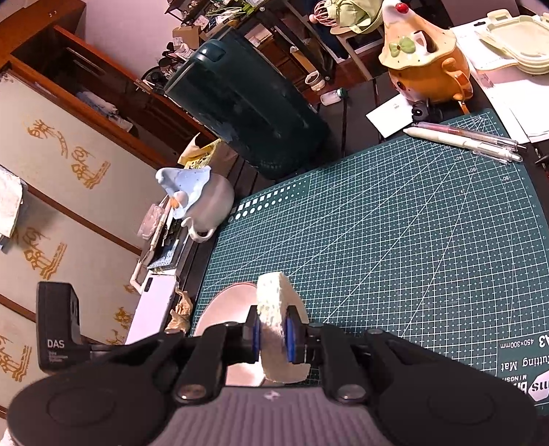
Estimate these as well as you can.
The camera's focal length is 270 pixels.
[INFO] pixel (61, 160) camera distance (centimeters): 138.8
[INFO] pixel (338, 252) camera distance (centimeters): 27.5
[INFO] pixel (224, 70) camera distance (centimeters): 25.6
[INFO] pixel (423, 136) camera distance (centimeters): 26.1
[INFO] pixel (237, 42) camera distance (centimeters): 27.5
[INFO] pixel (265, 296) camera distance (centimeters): 12.9
